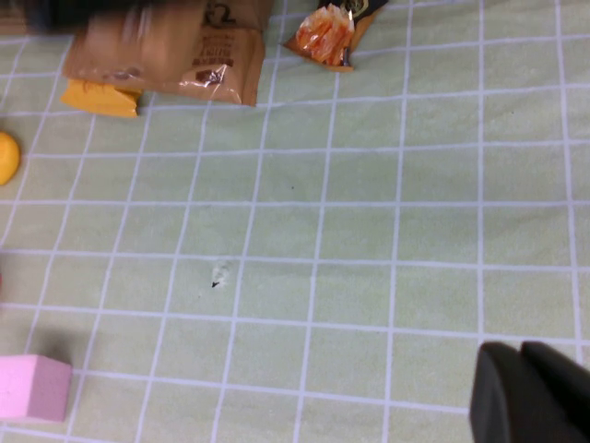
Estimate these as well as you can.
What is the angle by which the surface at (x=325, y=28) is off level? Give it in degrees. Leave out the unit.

26

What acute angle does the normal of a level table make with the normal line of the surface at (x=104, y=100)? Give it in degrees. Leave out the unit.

54

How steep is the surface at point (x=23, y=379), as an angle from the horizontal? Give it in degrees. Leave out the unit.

4

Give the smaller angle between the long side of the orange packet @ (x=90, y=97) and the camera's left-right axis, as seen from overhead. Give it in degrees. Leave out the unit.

8

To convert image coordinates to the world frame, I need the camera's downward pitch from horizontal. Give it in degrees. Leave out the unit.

62

